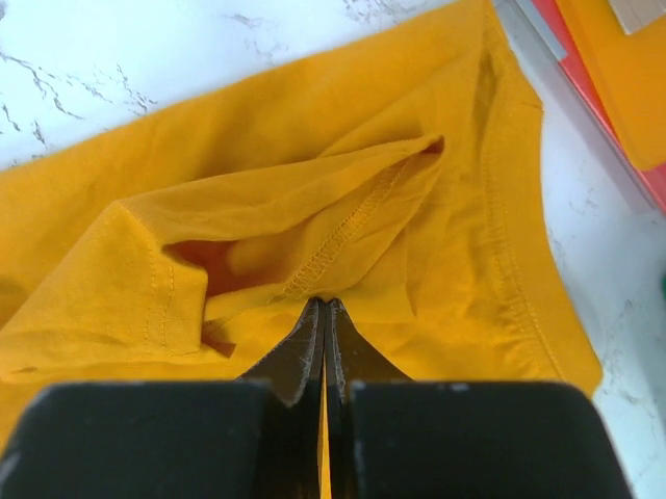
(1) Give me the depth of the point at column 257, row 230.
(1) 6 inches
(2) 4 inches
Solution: 1
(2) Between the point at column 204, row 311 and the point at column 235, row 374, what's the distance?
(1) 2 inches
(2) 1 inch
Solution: 1
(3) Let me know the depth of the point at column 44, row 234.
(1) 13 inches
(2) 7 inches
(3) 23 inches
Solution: 2
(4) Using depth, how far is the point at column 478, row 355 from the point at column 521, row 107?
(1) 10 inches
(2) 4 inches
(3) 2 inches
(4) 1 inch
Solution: 2
